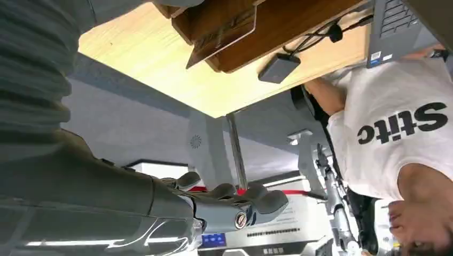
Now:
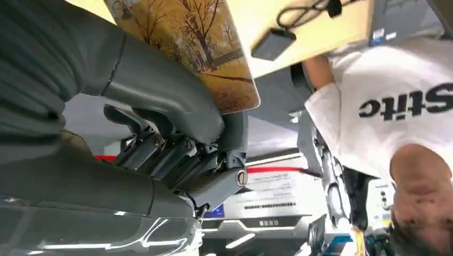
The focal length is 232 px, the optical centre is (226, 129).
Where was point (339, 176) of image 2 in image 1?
[343, 197]
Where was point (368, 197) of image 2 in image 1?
[375, 218]
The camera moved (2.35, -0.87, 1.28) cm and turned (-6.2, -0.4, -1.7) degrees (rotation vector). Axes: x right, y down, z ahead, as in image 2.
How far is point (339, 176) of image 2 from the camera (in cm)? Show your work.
Same point in image 1: (343, 197)
Lens distortion: small
Without the rotation = (343, 197) rotated by (6.2, 0.4, 1.7) degrees = (340, 174)
Shift in y = 174 - 176 = -2 px, too small to triangulate
Estimated depth ≈ 183.3 cm
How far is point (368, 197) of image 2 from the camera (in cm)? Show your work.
Same point in image 1: (375, 218)
Lens distortion: small
Without the rotation = (375, 218) rotated by (6.2, 0.4, 1.7) degrees = (370, 195)
Shift in x = 370 - 368 = 2 px, too small to triangulate
Estimated depth ≈ 166.3 cm
